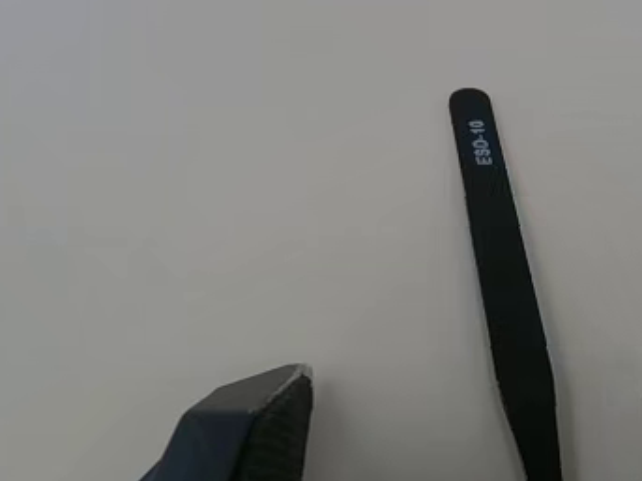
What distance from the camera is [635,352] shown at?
0.10 m

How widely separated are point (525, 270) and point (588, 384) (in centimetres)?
2.2

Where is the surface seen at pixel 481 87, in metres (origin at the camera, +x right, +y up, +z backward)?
(0.032, 0.030, -0.146)

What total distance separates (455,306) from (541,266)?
16 millimetres

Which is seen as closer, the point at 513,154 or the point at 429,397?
the point at 429,397

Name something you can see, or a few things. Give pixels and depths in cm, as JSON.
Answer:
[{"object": "tweezers", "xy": [515, 360], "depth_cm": 10.7}]

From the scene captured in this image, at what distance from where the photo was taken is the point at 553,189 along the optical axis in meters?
0.13

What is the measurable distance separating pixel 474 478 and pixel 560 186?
0.186 feet

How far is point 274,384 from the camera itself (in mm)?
83

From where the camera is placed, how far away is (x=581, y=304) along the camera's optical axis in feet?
0.37

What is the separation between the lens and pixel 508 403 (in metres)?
0.10

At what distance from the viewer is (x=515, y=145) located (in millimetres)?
136

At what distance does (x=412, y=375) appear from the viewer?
108 mm

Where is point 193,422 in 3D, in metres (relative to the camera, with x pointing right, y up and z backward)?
(-0.012, -0.018, -0.073)

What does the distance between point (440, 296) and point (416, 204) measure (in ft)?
0.07

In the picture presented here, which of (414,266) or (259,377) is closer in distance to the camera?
(259,377)

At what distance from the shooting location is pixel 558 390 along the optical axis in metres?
0.10
